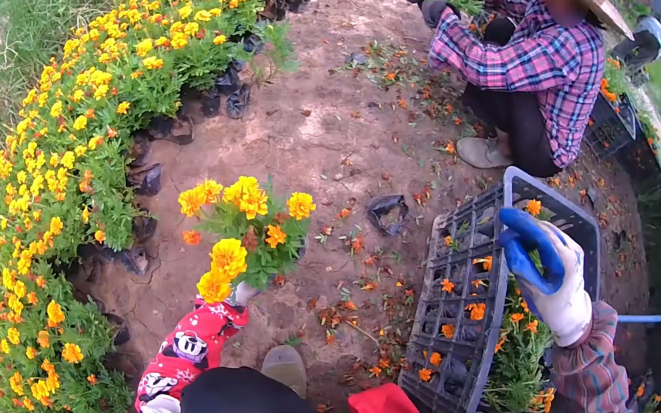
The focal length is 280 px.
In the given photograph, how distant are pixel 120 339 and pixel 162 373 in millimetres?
319

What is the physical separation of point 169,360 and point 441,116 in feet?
2.96

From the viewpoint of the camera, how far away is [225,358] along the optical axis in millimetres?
501

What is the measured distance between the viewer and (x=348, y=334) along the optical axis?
54.9cm

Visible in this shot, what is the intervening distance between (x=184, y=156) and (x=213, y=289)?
1.804 ft

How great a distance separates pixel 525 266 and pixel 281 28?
58.3cm

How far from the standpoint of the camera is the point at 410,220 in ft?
2.21

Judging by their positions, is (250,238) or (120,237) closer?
(250,238)

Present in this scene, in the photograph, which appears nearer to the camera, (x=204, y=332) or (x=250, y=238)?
(x=250, y=238)

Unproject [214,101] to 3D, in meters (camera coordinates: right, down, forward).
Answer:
(-0.312, -0.289, 0.669)

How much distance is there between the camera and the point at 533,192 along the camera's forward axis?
42.1 cm

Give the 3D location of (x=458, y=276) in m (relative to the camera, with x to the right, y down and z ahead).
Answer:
(0.249, 0.132, 0.483)

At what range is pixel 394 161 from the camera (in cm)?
72.1

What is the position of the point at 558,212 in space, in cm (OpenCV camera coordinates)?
(49.6, 0.8, 45.2)

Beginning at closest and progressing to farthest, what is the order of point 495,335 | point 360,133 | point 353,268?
point 495,335 → point 353,268 → point 360,133

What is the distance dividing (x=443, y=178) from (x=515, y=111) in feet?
0.93

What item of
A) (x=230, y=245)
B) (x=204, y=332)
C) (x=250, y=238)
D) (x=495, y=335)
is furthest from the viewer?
(x=204, y=332)

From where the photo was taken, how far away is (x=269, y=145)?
0.69m

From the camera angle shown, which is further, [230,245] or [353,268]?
[353,268]

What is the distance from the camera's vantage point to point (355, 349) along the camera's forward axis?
53.5 centimetres

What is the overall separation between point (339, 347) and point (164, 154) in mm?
675

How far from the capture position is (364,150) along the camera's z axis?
2.333ft

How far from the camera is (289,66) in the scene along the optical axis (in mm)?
598
